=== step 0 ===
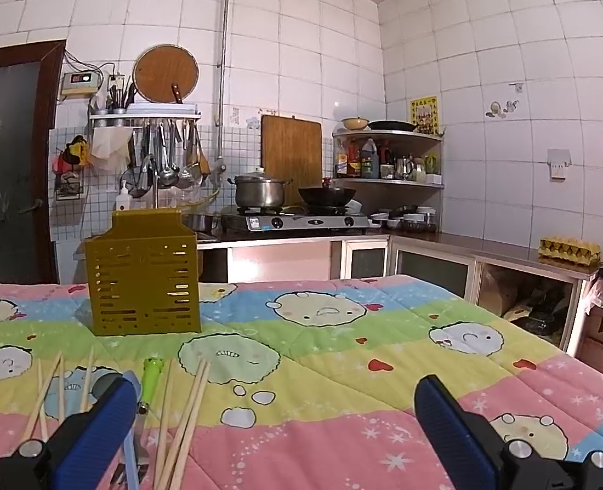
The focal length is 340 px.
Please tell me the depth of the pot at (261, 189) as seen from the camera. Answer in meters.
1.58 meters
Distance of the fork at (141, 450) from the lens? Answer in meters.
0.19 meters
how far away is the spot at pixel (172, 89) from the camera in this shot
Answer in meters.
1.63 meters
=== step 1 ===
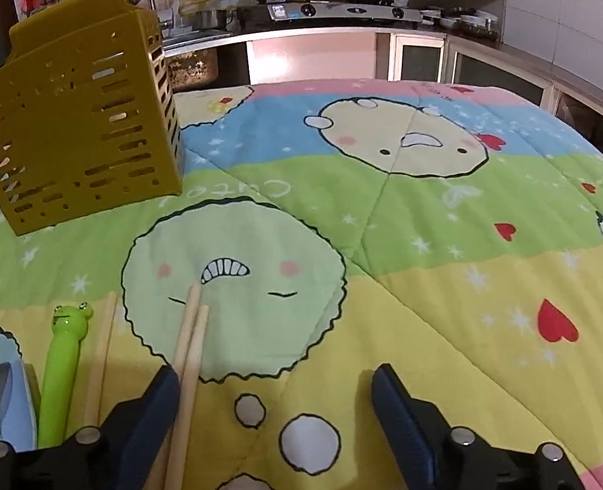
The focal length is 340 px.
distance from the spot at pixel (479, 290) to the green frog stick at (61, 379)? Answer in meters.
0.20 meters
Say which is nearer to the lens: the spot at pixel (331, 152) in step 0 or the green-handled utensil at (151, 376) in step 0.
the green-handled utensil at (151, 376) in step 0
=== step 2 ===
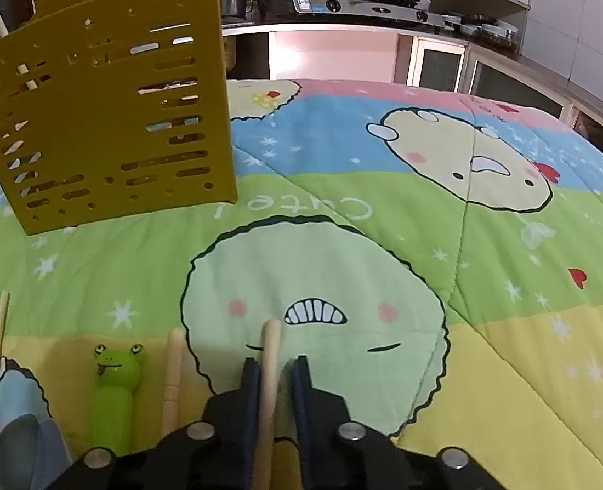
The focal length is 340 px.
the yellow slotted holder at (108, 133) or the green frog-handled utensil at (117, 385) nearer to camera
the green frog-handled utensil
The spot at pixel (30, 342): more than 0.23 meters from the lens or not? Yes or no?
no
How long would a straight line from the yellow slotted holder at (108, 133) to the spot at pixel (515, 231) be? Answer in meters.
0.24 meters
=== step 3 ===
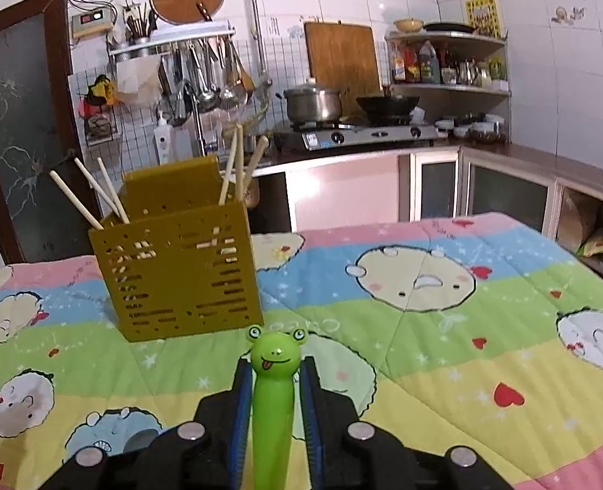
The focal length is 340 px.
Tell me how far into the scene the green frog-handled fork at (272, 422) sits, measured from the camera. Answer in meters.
0.11 meters
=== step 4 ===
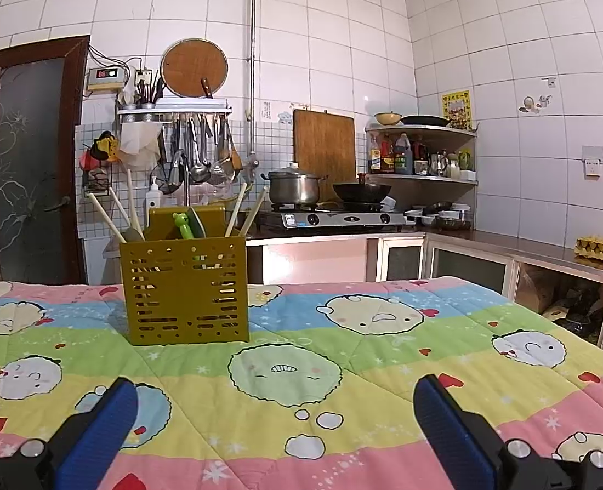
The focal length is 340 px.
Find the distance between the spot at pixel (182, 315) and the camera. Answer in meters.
0.38 meters
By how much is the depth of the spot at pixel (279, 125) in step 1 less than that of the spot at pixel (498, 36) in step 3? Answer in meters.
1.22 meters
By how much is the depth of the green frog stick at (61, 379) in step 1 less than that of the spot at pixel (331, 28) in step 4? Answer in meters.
1.85 meters
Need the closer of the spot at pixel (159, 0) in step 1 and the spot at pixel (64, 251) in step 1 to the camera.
the spot at pixel (64, 251) in step 1
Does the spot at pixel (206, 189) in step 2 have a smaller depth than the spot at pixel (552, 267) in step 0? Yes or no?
yes
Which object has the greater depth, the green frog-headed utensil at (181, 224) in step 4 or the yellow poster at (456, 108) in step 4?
the yellow poster
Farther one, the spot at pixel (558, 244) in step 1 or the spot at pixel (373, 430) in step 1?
the spot at pixel (558, 244) in step 1
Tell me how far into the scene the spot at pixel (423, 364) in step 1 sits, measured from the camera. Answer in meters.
0.12 meters
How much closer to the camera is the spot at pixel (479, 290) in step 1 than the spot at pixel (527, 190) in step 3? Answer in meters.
1.04 meters
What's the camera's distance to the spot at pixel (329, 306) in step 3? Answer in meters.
0.35 meters
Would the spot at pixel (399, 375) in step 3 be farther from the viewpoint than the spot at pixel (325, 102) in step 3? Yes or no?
no
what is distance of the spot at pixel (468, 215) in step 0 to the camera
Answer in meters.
1.96 meters
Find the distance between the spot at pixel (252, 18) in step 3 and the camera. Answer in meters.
1.43 meters
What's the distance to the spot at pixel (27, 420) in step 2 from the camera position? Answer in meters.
0.08 meters
